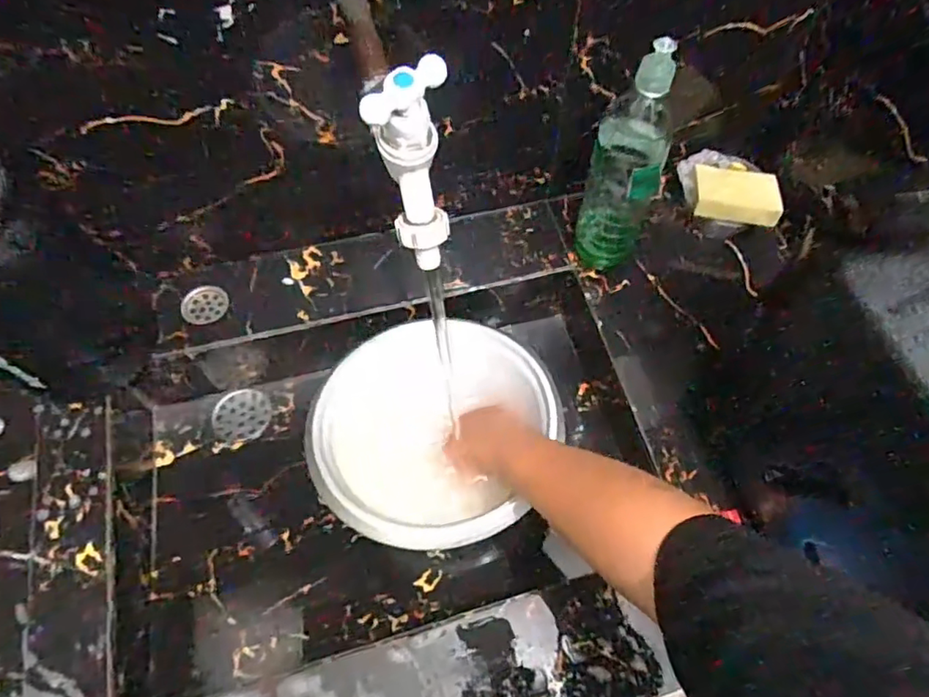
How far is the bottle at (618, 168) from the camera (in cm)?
61.9
